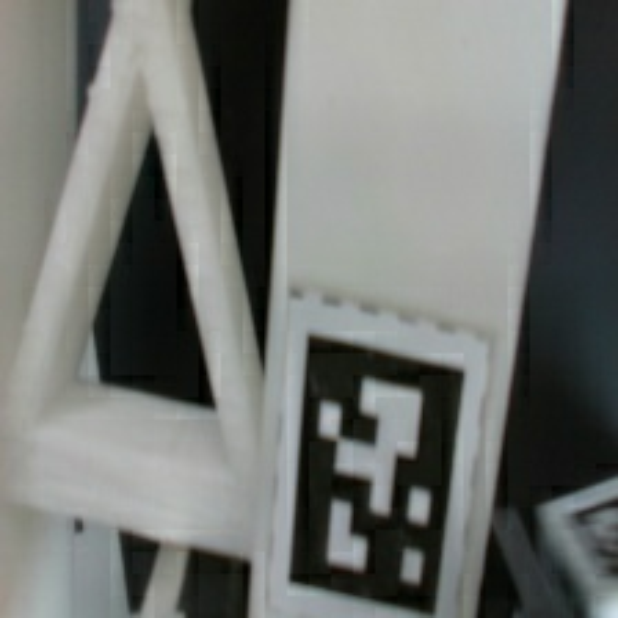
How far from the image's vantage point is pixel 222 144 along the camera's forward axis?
0.128 meters

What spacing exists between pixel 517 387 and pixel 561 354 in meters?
0.015

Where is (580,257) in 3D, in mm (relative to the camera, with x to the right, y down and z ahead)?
(80, -8, 131)

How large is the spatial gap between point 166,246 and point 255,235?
2.7cm

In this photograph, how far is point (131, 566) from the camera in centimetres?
14.1

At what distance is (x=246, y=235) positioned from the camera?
131mm

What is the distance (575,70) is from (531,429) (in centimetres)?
6.1

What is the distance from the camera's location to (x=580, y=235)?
0.130m

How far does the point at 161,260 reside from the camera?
0.132 meters

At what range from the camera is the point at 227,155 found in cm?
12.9

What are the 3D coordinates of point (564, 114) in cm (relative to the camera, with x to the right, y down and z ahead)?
(7.2, -3.1, 12.6)

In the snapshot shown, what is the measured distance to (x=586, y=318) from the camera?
5.25 inches

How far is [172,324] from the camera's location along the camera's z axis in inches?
5.29

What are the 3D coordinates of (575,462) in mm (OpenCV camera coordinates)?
(82, 28, 137)

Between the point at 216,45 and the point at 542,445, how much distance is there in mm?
120

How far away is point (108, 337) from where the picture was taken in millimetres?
135

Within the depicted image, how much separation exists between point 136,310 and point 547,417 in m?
0.129
